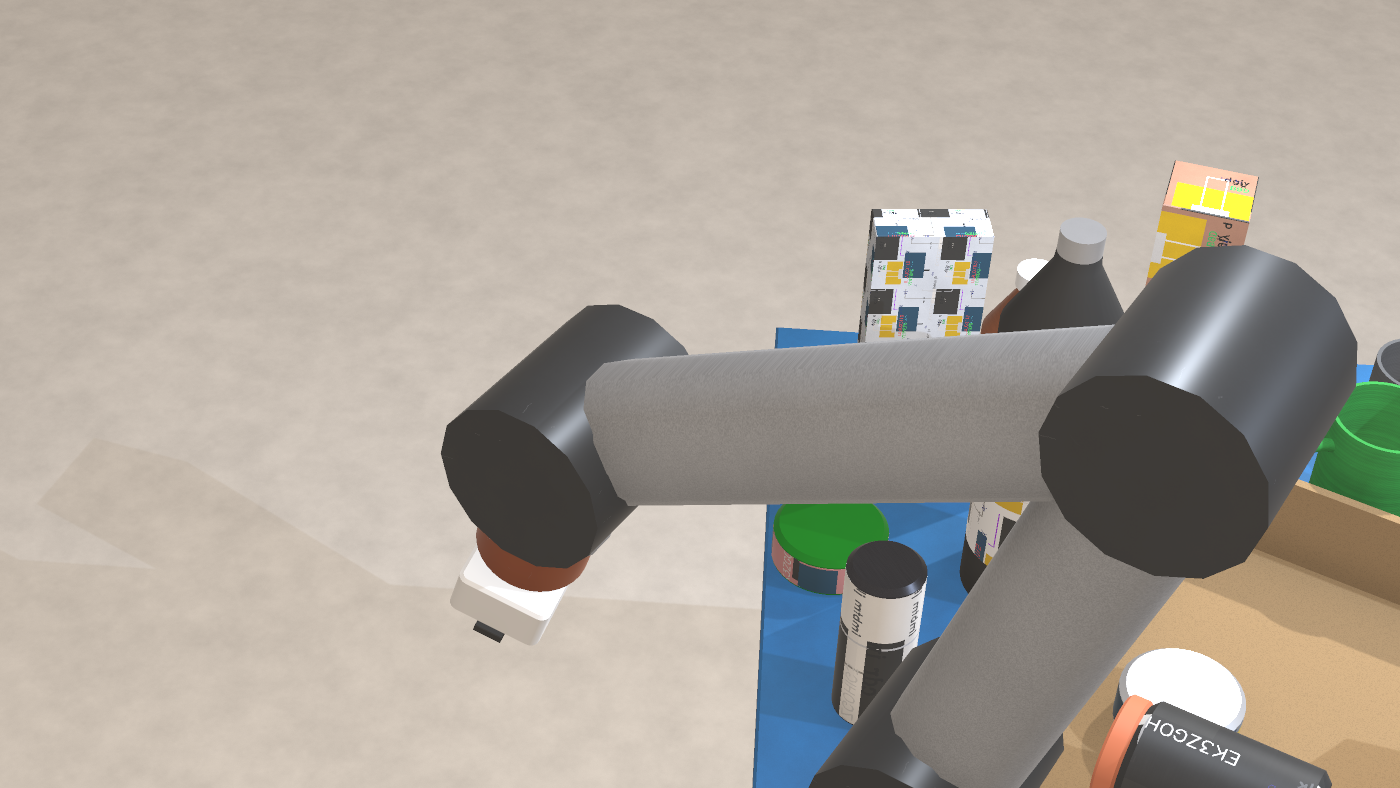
Input: i need the depth for the point at column 581, row 184
(A) 11.4 feet
(B) 2.5 feet
(C) 4.2 feet
(D) 6.9 feet
Output: (A)
Input: How far back from the lens is the box seen at column 925, row 273?
(A) 1.8 feet
(B) 8.9 feet
(C) 3.1 feet
(D) 5.2 feet
Output: (D)
Input: Along the viewing direction, how far away is the can seen at column 822, row 542?
(A) 4.9 feet
(B) 2.4 feet
Output: (A)
Input: What's the camera's distance to the point at column 1023, row 238?
(A) 11.1 feet
(B) 5.1 feet
Output: (A)
Input: How far are the can seen at column 822, row 542 and the box seen at column 925, row 273 from each other?
(A) 1.3 feet
(B) 0.8 feet
(C) 0.5 feet
(D) 2.3 feet
Output: (B)
Input: Estimate how far from the lens the point at column 807, row 774 is.
(A) 4.5 feet
(B) 8.2 feet
Output: (A)
